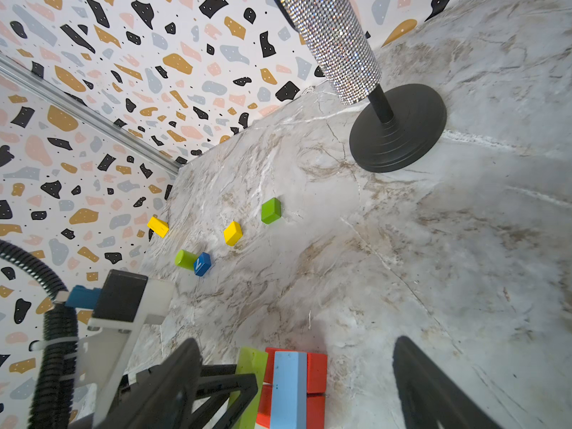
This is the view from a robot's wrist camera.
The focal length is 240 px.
The straight-line distance between the gripper tips and the light blue brick seen at <289, 386> is 14.3 cm.
